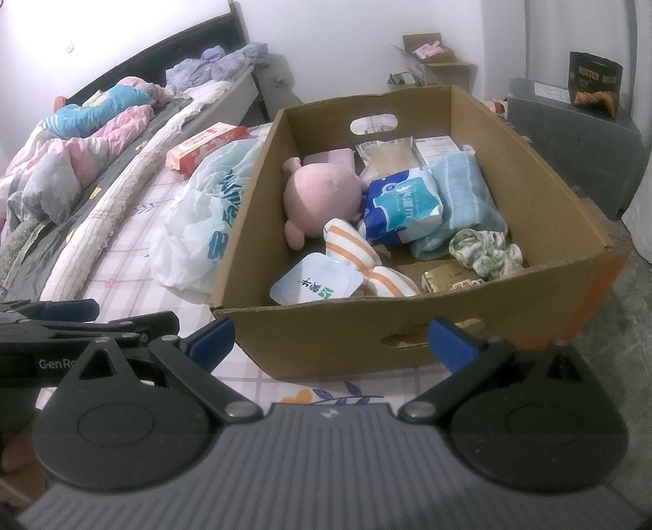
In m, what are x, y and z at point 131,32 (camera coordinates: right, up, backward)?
(-1.518, 1.649, -1.431)

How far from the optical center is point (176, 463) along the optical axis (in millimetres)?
37

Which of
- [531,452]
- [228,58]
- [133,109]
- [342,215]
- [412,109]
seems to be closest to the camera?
[531,452]

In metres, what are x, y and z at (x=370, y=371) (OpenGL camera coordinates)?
(0.031, -0.100, -0.246)

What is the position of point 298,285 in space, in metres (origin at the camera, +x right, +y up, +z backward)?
(-0.030, -0.027, -0.254)

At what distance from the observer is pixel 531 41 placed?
3.380 ft

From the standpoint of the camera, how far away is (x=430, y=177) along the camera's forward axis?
12.38 inches

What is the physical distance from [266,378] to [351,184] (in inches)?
9.05

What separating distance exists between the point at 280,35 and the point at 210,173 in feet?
5.997

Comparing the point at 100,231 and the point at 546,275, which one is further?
the point at 100,231

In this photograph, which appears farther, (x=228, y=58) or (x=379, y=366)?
(x=228, y=58)

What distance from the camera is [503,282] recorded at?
15.1 cm

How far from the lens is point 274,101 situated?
191.3 cm

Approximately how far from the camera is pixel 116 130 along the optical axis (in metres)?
0.927

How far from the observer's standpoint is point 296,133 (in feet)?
1.540

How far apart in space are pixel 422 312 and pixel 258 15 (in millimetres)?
2108

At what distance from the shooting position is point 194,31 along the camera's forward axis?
4.798 feet

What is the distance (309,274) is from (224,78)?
1566 millimetres

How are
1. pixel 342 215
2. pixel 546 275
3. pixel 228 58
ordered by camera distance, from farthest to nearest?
pixel 228 58
pixel 342 215
pixel 546 275

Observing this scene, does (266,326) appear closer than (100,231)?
Yes

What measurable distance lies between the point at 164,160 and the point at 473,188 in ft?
2.460

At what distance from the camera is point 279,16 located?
1.490 m

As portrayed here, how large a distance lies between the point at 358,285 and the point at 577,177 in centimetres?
103.7
